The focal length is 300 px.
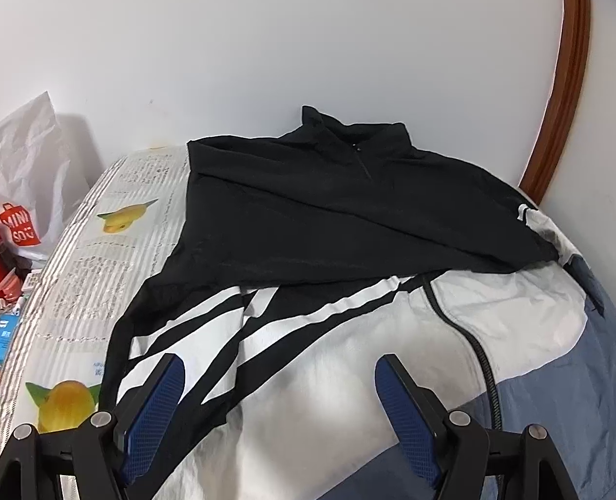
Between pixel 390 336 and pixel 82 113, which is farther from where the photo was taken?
pixel 82 113

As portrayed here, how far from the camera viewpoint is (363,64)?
42.4cm

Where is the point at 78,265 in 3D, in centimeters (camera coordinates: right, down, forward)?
(-23.7, 1.0, 24.5)

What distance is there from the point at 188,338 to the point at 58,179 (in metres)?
0.420

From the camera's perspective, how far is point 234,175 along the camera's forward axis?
35.7 centimetres

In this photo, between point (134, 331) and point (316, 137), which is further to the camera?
point (316, 137)

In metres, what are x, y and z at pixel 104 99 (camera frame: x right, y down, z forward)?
(-0.332, -0.267, 0.375)

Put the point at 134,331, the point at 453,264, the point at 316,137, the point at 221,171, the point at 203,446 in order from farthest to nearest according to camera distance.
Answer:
1. the point at 316,137
2. the point at 221,171
3. the point at 453,264
4. the point at 134,331
5. the point at 203,446

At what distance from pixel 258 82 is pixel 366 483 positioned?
1.680ft

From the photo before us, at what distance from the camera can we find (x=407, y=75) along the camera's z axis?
1.439ft

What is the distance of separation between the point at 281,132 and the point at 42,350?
46.4 cm

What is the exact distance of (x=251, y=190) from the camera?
354mm

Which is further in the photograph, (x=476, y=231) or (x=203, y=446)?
(x=476, y=231)

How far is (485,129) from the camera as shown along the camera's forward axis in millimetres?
502

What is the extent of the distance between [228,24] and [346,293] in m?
0.423

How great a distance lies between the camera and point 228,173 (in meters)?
0.359

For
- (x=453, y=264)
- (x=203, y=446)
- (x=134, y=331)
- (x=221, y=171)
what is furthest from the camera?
(x=221, y=171)

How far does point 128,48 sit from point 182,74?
0.107 m

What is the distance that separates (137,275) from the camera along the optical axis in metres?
0.250

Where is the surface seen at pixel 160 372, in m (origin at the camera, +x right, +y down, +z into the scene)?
(-0.049, 0.040, 0.085)

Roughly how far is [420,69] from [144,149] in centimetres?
49.9

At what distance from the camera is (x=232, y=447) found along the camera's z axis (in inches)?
6.18

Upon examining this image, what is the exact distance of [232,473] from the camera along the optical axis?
14.3cm
